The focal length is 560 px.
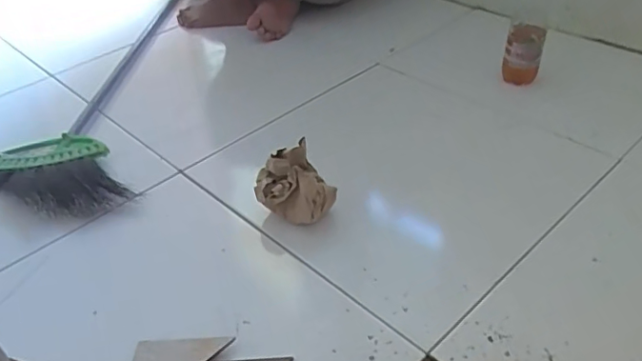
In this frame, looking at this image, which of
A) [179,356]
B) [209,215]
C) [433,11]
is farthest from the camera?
[433,11]

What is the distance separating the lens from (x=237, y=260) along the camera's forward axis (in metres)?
0.77

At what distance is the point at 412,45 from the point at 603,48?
39.6cm

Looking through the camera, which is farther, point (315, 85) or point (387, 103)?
point (315, 85)

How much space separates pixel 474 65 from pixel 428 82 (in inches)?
4.36

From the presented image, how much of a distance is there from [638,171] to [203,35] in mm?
1029

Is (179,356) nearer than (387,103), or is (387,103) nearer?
(179,356)

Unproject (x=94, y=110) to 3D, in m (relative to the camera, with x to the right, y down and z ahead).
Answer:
(-0.441, -0.136, 1.074)

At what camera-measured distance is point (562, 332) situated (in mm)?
662

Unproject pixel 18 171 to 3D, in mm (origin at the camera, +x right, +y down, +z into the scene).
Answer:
(-497, -14, 900)

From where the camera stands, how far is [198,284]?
0.72m

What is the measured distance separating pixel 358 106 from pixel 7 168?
0.70 meters

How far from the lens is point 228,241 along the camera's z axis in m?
0.79

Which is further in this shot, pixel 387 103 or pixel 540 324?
pixel 387 103

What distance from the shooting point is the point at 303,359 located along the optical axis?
639 millimetres

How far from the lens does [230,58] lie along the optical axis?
1418 mm

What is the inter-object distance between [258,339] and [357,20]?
0.95 meters

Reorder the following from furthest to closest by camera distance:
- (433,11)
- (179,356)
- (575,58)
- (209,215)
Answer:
(433,11) → (575,58) → (209,215) → (179,356)

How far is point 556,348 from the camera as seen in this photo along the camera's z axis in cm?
64.9

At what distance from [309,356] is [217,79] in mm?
998

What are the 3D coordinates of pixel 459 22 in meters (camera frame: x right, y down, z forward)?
(0.321, -0.368, 1.326)

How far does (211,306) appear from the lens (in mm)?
696

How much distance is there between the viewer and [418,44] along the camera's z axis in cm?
127.0
